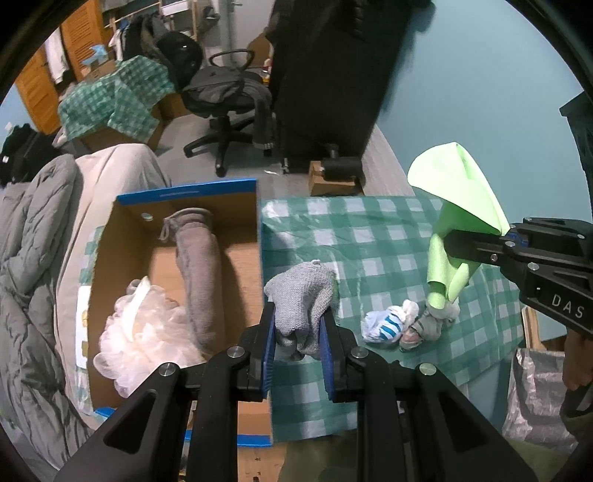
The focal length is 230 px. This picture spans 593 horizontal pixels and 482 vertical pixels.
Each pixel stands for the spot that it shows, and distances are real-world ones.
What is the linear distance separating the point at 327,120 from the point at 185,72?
31.80 inches

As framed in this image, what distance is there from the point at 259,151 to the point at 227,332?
1.278 m

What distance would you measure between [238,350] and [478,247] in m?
0.134

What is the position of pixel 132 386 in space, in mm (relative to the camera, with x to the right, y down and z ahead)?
(-161, 134, 150)

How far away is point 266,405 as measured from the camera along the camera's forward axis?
0.810 ft

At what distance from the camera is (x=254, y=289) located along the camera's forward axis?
31.1 cm

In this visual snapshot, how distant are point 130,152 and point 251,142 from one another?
74.6 centimetres

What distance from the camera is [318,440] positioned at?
0.230 meters

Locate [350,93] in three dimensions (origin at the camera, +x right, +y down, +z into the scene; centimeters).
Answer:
(23.0, -66.4, 78.2)

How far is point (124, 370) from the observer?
0.498 ft

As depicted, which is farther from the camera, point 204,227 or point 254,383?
point 204,227

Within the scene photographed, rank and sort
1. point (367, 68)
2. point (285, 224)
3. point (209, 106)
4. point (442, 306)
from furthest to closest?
point (209, 106)
point (367, 68)
point (285, 224)
point (442, 306)

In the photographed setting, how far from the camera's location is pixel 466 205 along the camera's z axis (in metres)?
0.097

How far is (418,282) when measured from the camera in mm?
334

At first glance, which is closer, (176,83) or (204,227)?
(204,227)

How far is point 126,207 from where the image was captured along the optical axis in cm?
26.6

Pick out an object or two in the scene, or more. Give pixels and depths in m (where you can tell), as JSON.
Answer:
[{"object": "green-and-white checked cloth", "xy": [371, 237], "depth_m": 0.361}, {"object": "office chair", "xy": [230, 108], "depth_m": 0.871}, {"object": "white mesh sponge", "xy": [145, 330]}, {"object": "grey rolled towel", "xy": [196, 267], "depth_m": 0.231}, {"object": "grey knitted cloth", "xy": [302, 297], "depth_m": 0.098}, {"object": "blue cardboard box", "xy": [185, 193], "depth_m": 0.261}]

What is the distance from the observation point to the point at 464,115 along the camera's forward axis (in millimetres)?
427
